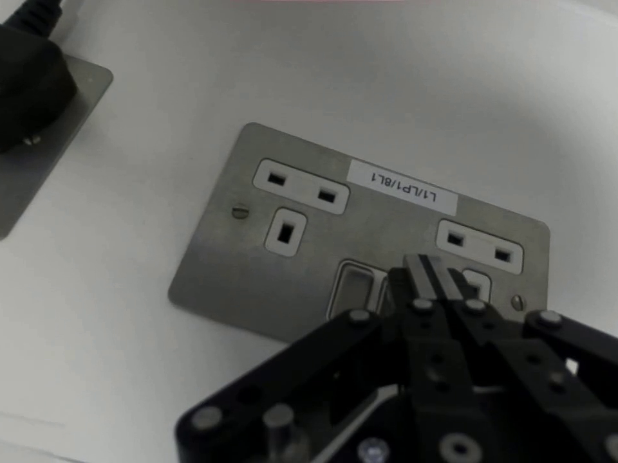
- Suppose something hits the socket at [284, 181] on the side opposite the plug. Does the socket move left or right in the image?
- left
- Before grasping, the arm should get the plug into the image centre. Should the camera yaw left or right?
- left
